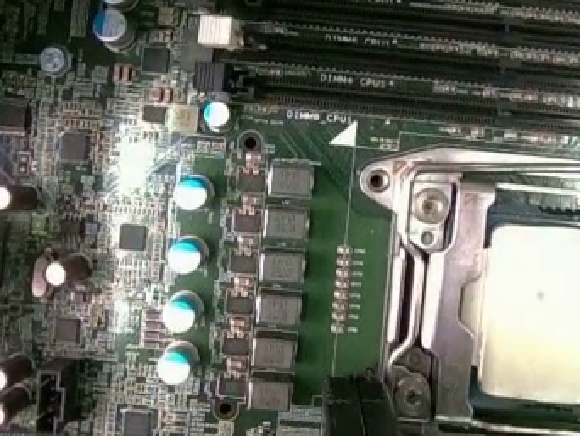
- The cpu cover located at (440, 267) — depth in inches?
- 6.3 inches.
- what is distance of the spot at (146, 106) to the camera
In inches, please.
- 6.5 inches.
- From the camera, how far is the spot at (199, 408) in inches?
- 6.7 inches.
